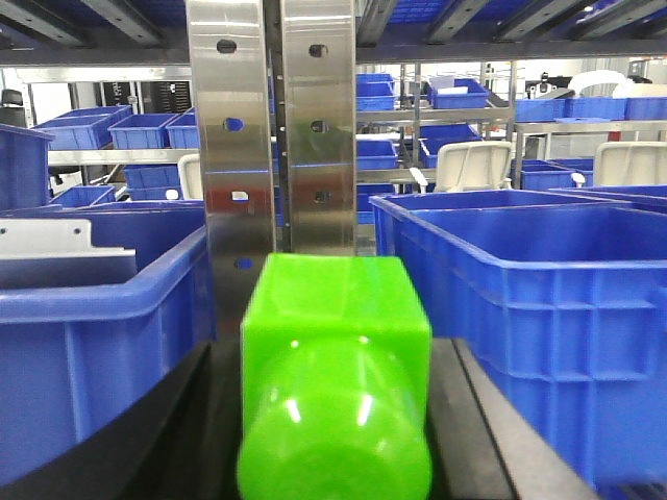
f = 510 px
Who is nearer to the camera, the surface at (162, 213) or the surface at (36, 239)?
surface at (36, 239)
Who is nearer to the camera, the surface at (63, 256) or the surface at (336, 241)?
surface at (63, 256)
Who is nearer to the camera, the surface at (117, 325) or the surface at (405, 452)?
surface at (405, 452)
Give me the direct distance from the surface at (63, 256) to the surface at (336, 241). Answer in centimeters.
16.4
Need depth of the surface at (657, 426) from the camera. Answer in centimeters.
33.0
